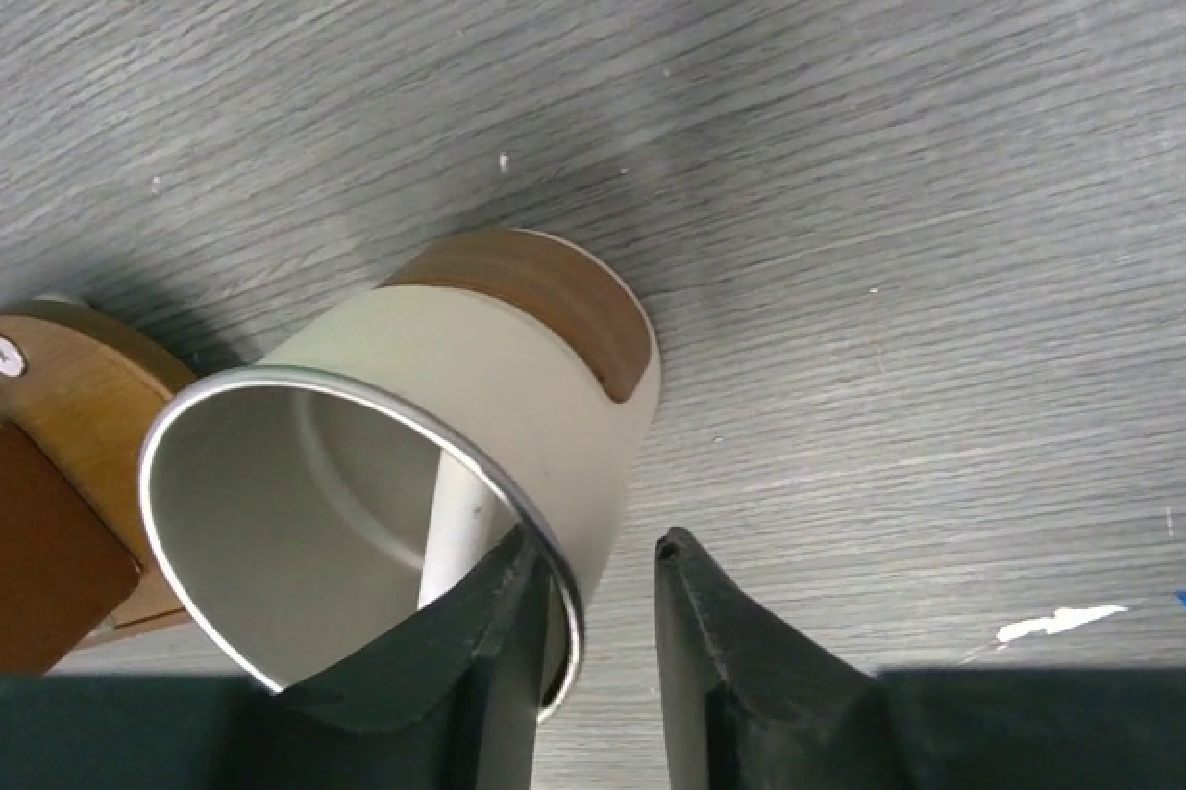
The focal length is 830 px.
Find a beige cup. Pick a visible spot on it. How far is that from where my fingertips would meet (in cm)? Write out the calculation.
Where the fingertips would meet: at (595, 544), depth ≈ 14.9 cm
Beige cup: at (483, 366), depth ≈ 13.4 cm
Forward = object depth − fingertip depth = 13.4 − 14.9 = -1.5 cm
Right of the fingertips ≈ -1.8 cm
Down from the fingertips ≈ -3.0 cm
Total distance = √(forward² + right² + down²) = √((-1.5)² + (-1.8)² + (-3.0)²) = 3.8 cm
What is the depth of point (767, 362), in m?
0.183
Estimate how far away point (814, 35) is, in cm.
14.7
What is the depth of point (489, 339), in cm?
14.0
